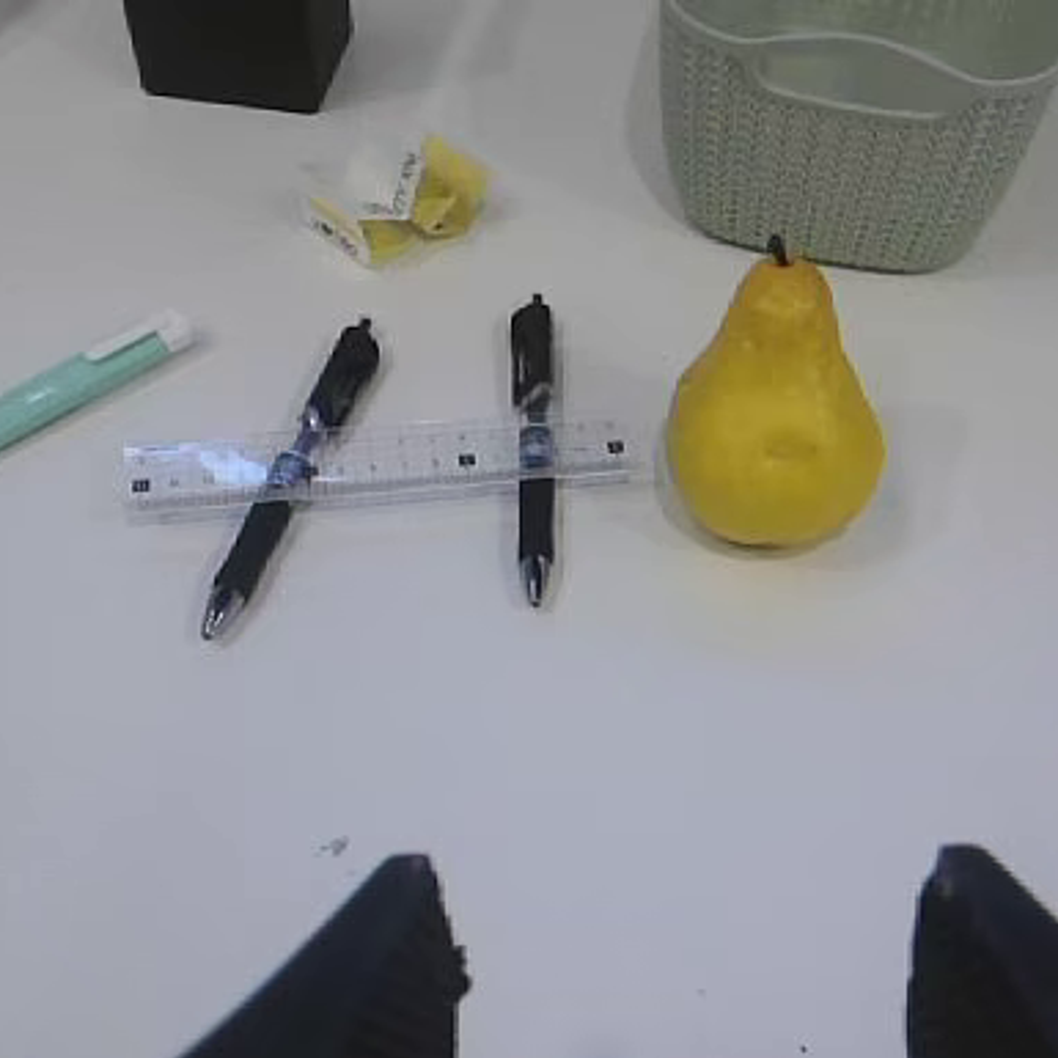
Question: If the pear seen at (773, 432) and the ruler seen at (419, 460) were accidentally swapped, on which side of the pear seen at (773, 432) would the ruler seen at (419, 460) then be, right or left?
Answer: Right

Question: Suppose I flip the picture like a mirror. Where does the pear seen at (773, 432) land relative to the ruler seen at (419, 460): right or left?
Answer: Left

